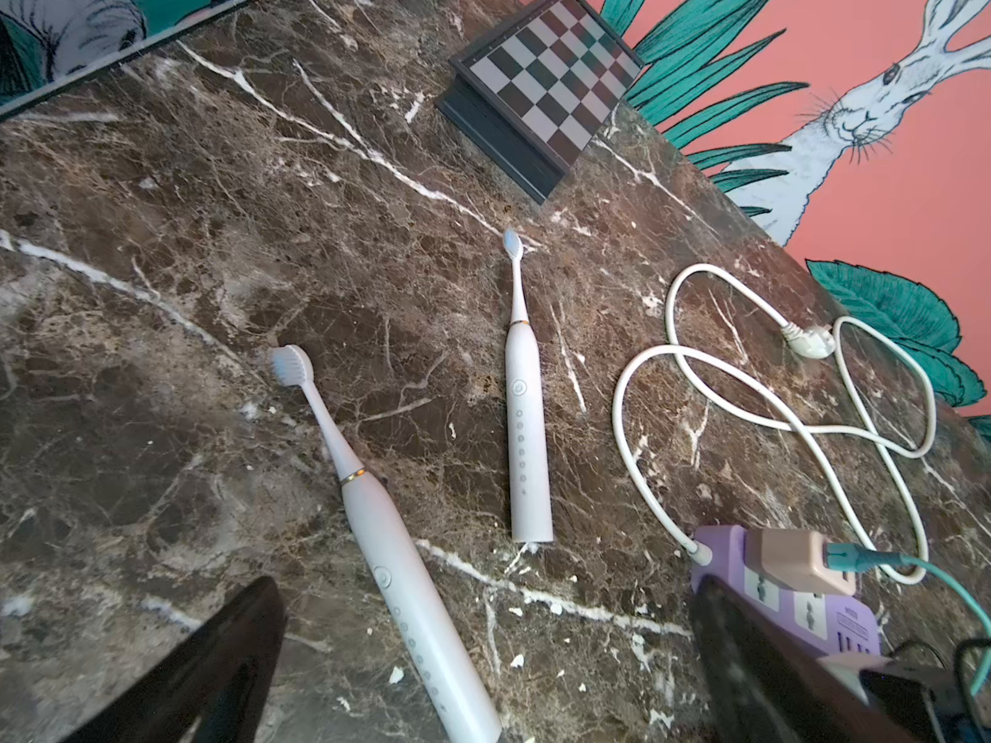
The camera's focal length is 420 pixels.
Q: Find the left/right offset of the purple power strip near (831,623) relative to the tips of the gripper. Measure in inches. Return JSON. Count right as positive.
A: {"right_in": 10.0}
Q: How far past the fingertips, in the pointing direction, is the purple power strip near (831,623), in inches? Return JSON.
A: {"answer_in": 5.0}
Q: The pale pink electric toothbrush near (439,654) — how far ahead of the fingertips along the approach axis, in inches? Return JSON.
A: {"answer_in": 2.2}
Q: How much up or down, in end-effector terms, separates the jaws' aim from the pale pink electric toothbrush near (439,654), in inches? Return JSON. Count up as positive.
A: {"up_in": -4.7}
Q: In the left-right direction, how far is the pale pink electric toothbrush near (439,654) from the fingers, in inches? Return JSON. Count right as positive.
A: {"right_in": -0.8}
